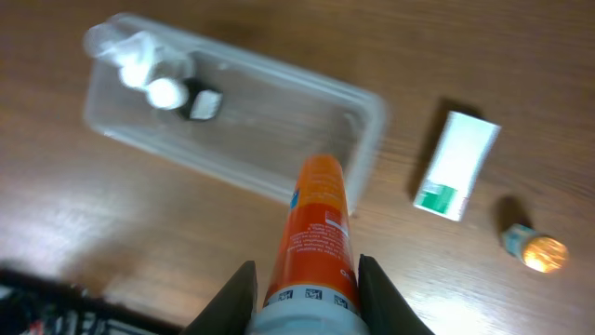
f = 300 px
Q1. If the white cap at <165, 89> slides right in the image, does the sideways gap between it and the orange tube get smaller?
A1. yes

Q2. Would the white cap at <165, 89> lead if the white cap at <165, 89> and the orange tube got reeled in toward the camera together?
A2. no

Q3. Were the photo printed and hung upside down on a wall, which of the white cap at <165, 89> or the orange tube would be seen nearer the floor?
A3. the white cap

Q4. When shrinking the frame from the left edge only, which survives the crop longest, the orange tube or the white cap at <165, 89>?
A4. the orange tube

